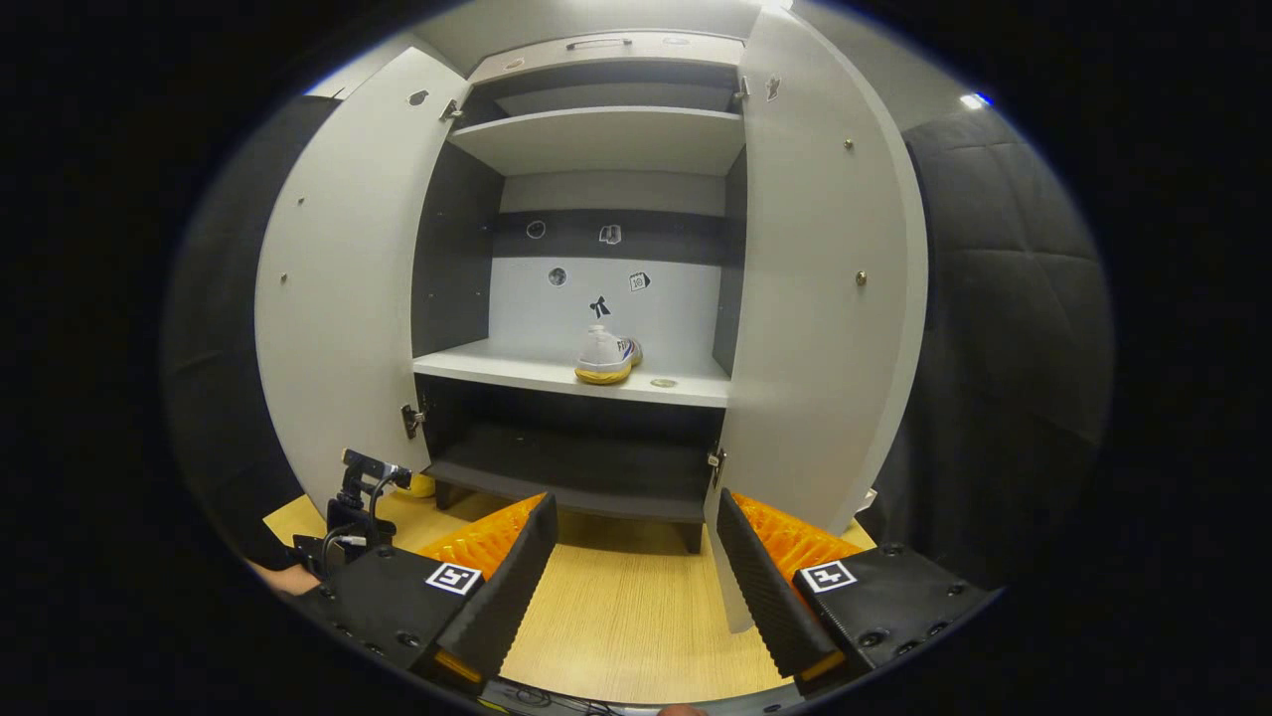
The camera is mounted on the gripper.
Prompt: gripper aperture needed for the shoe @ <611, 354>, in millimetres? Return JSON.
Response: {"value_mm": 68}

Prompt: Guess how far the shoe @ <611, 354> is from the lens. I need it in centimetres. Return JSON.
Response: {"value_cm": 37.7}

